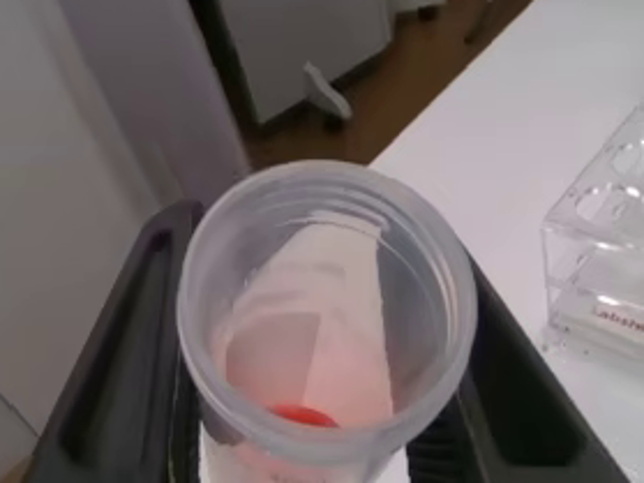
Find which of the point at [54, 377] and the point at [377, 112] lies farther from the camera. Answer in JSON.
Answer:
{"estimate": "point at [377, 112]"}
Okay, the point at [628, 123] versus the point at [3, 209]: which one's closer to the camera? Answer in JSON.
Answer:
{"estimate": "point at [628, 123]"}
Find the depth of the point at [428, 65]. (in meters) Answer in JSON.
Answer:
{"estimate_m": 1.9}
How much greater is the camera distance to the point at [183, 142] than to the point at [532, 35], in meters? Answer in JSON.
Answer:
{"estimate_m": 0.6}
How far is the point at [377, 112] located from the point at [54, 377], in meters? Answer in JSON.
Answer:
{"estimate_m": 1.0}
